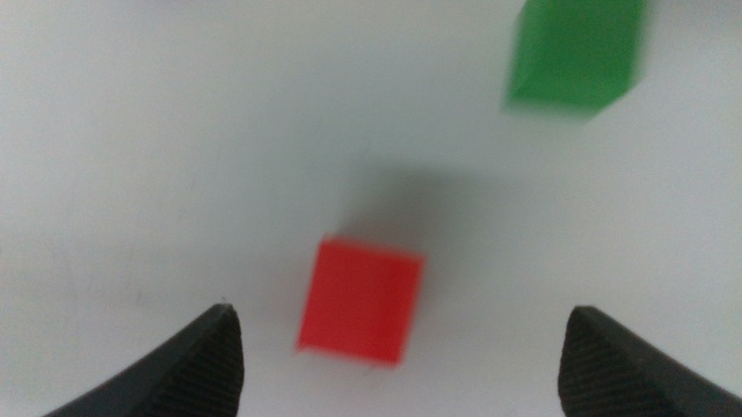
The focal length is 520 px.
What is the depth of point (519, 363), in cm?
28.6
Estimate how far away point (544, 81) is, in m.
0.245
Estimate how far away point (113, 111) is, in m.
0.290
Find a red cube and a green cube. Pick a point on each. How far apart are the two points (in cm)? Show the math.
Red cube: pixel (356, 322), depth: about 22.6 cm
Green cube: pixel (581, 34), depth: about 23.0 cm
Difference across the image: about 15.9 cm
Depth difference = 23.0 - 22.6 = 0.4 cm
Distance = sqrt(difference across the image^2 + depth difference^2) = sqrt(15.9^2 + 0.4^2) = 15.9 cm
